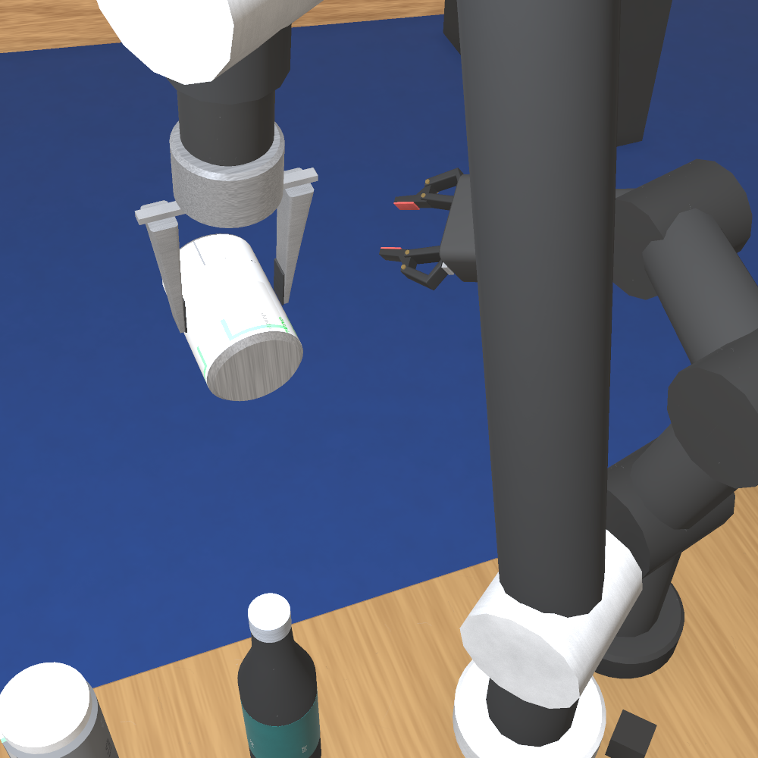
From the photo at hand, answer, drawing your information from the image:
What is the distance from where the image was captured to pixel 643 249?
89.9 centimetres

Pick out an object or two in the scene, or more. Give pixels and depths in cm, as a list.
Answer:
- jar [53,715]: 82.6 cm
- can [235,320]: 79.5 cm

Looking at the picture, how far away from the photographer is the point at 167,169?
271.9 centimetres

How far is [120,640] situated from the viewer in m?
1.855

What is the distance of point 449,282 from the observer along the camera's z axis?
2.454 metres

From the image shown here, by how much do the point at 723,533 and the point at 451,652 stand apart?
307 mm

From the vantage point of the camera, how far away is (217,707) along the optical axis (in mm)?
991

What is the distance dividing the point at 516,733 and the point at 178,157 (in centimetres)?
53.9

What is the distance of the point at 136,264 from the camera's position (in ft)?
8.155

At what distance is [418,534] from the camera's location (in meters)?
2.002

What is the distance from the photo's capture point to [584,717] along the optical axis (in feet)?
3.119

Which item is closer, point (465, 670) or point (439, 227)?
point (465, 670)

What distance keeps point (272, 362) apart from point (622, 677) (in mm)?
449

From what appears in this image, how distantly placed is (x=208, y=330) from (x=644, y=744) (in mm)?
501

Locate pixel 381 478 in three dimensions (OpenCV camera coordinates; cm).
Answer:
(0.5, 18.4, 208.7)

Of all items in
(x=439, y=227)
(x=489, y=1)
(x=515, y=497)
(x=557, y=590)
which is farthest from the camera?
(x=439, y=227)

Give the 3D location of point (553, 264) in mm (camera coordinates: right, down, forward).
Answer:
(90, -59, 583)

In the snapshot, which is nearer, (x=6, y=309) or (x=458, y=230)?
(x=458, y=230)
